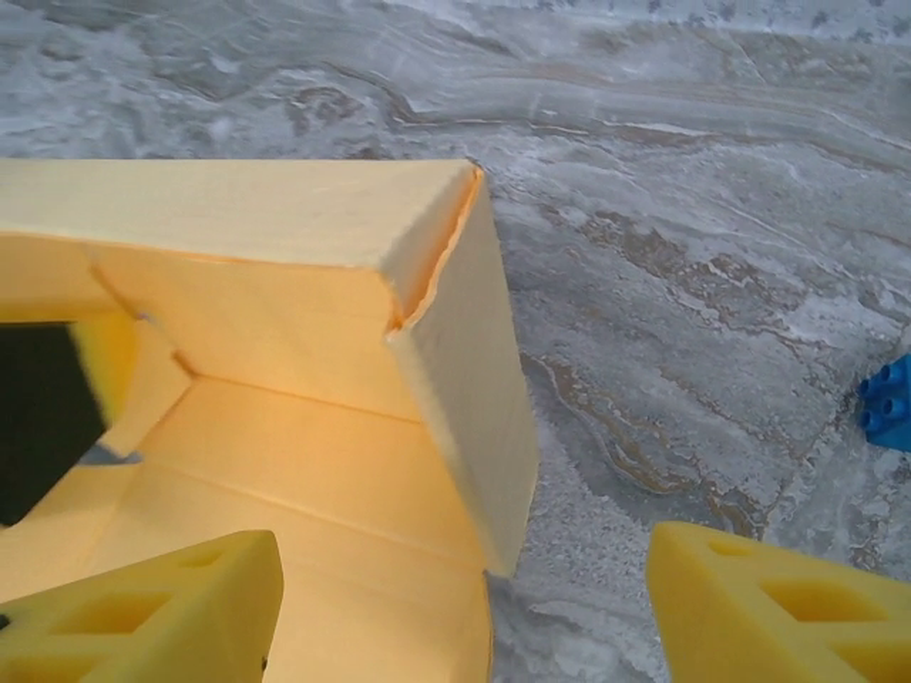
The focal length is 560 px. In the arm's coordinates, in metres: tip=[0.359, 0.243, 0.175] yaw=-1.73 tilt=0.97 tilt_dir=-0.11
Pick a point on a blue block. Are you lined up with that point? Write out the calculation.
Blue block: pixel (884, 392)
Going straight down, the gripper lands at: (494, 618)
Error right in the picture ≈ 0.178 m
Error up in the picture ≈ 0.085 m
Picture right, in the arm's axes = (cos(yaw), sin(yaw)) = (cos(-1.73), sin(-1.73)) = (-0.159, -0.987)
Picture up, in the arm's axes = (-sin(yaw), cos(yaw)) = (0.987, -0.159)
Move = error right × picture right + error up × picture up = 0.178 × (-0.159, -0.987) + 0.085 × (0.987, -0.159) = (0.056, -0.189) m
Target = tip + move = (0.359, 0.243) + (0.056, -0.189) = (0.415, 0.054) m
Distance to move = √(0.056² + (-0.189)²) = 0.197 m
Lined up (within 0.02 m)? 0.197 ≥ 0.02, so no
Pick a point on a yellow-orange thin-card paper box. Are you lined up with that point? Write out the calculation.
Yellow-orange thin-card paper box: pixel (328, 397)
Going straight down, the gripper lands at: (494, 618)
Error right in the picture ≈ -0.052 m
Error up in the picture ≈ 0.067 m
Picture right, in the arm's axes = (cos(yaw), sin(yaw)) = (cos(-1.73), sin(-1.73)) = (-0.159, -0.987)
Picture up, in the arm's axes = (-sin(yaw), cos(yaw)) = (0.987, -0.159)
Move = error right × picture right + error up × picture up = -0.052 × (-0.159, -0.987) + 0.067 × (0.987, -0.159) = (0.074, 0.041) m
Target = tip + move = (0.359, 0.243) + (0.074, 0.041) = (0.433, 0.284) m
Distance to move = √(0.074² + 0.041²) = 0.085 m
Lined up (within 0.02 m)? 0.085 ≥ 0.02, so no
